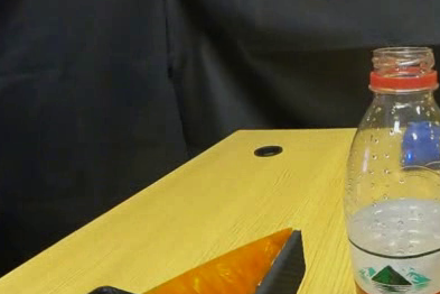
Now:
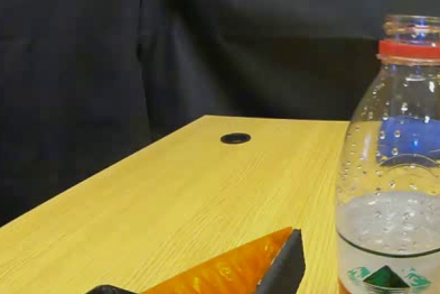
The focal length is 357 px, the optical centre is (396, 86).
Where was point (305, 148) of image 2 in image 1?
[336, 157]
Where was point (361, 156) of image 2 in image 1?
[361, 173]
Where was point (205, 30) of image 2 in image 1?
[232, 48]
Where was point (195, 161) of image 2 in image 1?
[230, 175]
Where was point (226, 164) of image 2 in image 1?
[260, 176]
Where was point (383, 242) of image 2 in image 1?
[383, 246]
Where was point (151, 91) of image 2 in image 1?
[185, 110]
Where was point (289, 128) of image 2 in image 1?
[320, 138]
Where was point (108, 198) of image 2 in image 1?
[150, 213]
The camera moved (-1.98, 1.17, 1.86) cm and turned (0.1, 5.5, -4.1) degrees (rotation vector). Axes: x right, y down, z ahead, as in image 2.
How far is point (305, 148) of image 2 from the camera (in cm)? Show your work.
Same point in image 1: (336, 157)
Lens distortion: too large to triangulate
Depth by eye ≈ 54.5 cm
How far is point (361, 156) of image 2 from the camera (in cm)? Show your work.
Same point in image 1: (361, 173)
Lens distortion: too large to triangulate
Depth by eye ≈ 12.9 cm
